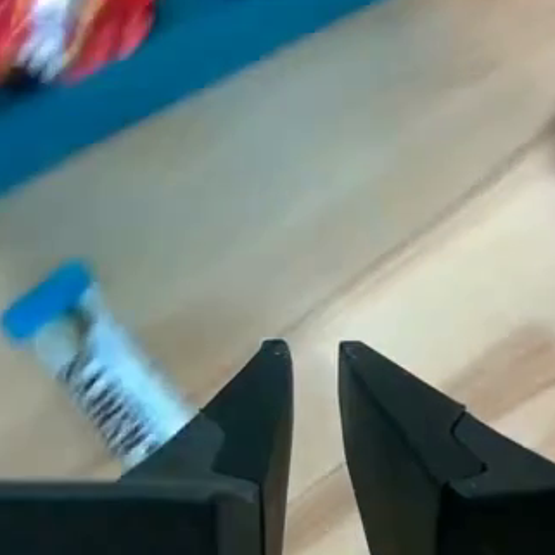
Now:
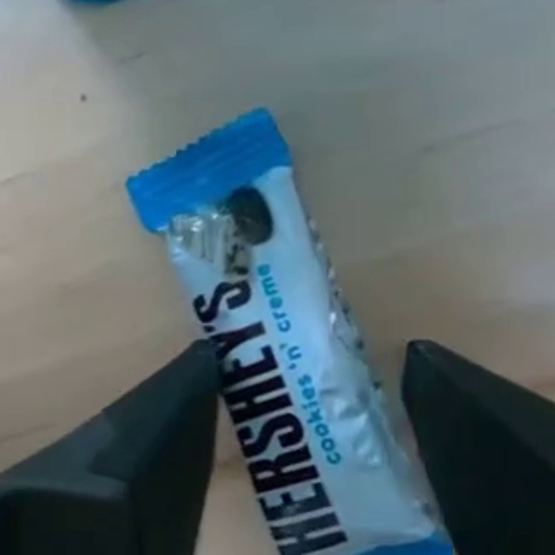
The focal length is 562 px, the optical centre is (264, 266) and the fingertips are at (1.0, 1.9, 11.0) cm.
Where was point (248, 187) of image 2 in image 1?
[73, 305]
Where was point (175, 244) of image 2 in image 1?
[40, 343]
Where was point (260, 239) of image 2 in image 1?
[87, 327]
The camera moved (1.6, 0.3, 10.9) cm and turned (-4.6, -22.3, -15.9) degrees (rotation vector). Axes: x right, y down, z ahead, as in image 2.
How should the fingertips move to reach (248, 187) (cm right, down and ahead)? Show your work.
Same point in image 1: (73, 305)
Lens distortion: small
Corrected for the turn = (73, 305) rotated by (4.6, 22.3, 15.9) degrees = (299, 237)
Disparity in x = 299 − 248 = 51 px
Pixels from centre = 299 − 264 = 35 px
Depth = (focal length × move right − pixels from centre × move ahead) / disparity = (562 × 1.6 − 35 × 10.9) / 51 = (899.2 − 381.5) / 51 = 517.7 / 51 = 10.2 cm
Right of the camera = (x − centre x) × depth / focal length = (248 − 264) × 10.2 / 562 = -0.3 cm
Down from the camera = (y − centre y) × depth / focal length = (187 − 266) × 10.2 / 562 = -1.4 cm
From the fingertips = (right, down, depth) − fingertips = (-0.3, -1.4, 10.2) − (1.0, 1.9, 11.0) = (-1.3, -3.3, -0.8) cm
Between the fingers? no
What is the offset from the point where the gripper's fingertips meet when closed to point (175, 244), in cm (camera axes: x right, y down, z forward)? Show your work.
Same point in image 1: (40, 343)
Lens distortion: small
Corrected for the turn = (40, 343) rotated by (4.6, 22.3, 15.9) degrees = (262, 263)
Disparity in x = 262 − 175 = 87 px
Pixels from centre = 262 − 264 = -2 px
Depth = (focal length × move right − pixels from centre × move ahead) / disparity = (562 × 1.6 − (-2) × 10.9) / 87 = (899.2 − (-21.8)) / 87 = 921 / 87 = 10.6 cm
Right of the camera = (x − centre x) × depth / focal length = (175 − 264) × 10.6 / 562 = -1.7 cm
Down from the camera = (y − centre y) × depth / focal length = (244 − 266) × 10.6 / 562 = -0.4 cm
From the fingertips = (right, down, depth) − fingertips = (-1.7, -0.4, 10.6) − (1.0, 1.9, 11.0) = (-2.7, -2.3, -0.4) cm
Between the fingers? no
